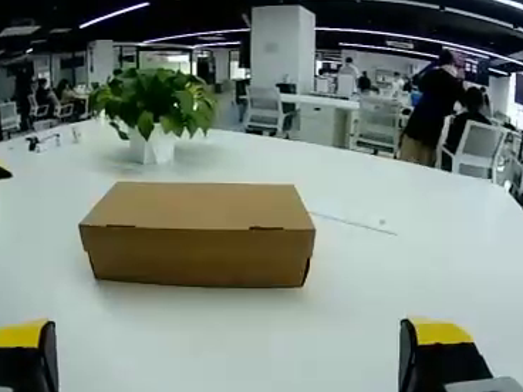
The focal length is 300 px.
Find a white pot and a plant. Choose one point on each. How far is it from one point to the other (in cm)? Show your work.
White pot: pixel (155, 149), depth: about 87.4 cm
Plant: pixel (138, 98), depth: about 76.5 cm
Gap across the image: about 13.1 cm
Depth gap = 87.4 - 76.5 = 10.9 cm
Total distance = sqrt(gap across the image^2 + depth gap^2) = sqrt(13.1^2 + 10.9^2) = 17.0 cm
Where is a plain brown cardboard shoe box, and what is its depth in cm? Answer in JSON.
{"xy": [151, 233], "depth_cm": 35.3}
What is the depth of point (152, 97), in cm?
77.4
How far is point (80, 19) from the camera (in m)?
4.933
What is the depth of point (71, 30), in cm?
531.1
